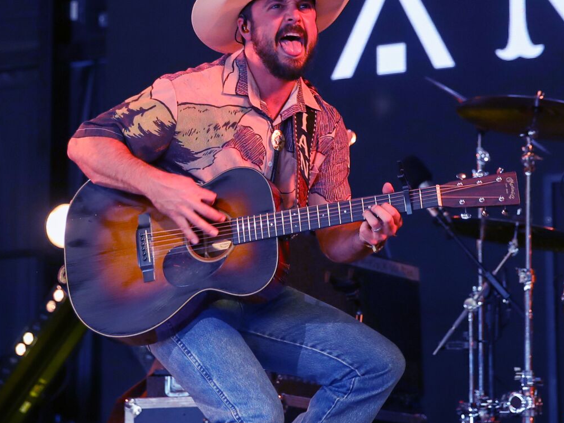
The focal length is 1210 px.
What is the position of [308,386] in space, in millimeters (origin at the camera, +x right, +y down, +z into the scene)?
(108, 726, 4992)

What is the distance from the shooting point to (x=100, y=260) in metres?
3.56

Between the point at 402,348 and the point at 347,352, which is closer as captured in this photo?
the point at 347,352

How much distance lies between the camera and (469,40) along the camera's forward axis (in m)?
7.12

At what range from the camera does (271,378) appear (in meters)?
4.82

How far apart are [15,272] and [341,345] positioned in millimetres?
5612

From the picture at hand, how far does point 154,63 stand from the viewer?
816cm

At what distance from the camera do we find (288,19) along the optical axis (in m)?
3.64

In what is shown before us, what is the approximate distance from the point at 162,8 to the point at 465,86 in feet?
7.43

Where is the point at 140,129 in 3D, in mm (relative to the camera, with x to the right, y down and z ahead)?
(-409, -237, 3560)

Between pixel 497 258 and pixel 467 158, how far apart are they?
2.03ft

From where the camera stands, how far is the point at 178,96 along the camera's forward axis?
3.63 metres

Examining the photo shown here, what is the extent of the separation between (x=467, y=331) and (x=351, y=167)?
1631mm

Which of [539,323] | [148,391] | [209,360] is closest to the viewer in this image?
[209,360]

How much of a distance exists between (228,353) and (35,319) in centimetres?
426

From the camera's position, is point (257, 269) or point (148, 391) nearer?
point (257, 269)

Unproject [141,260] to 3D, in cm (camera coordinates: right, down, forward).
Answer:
(-40, 14, 353)

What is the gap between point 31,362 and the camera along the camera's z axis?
7.22 m

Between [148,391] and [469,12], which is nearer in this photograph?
[148,391]

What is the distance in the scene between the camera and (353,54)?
741 centimetres

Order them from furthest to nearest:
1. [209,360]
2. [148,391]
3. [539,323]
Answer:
[539,323] → [148,391] → [209,360]

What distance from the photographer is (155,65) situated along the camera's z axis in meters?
8.15

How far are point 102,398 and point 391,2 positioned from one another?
3186mm
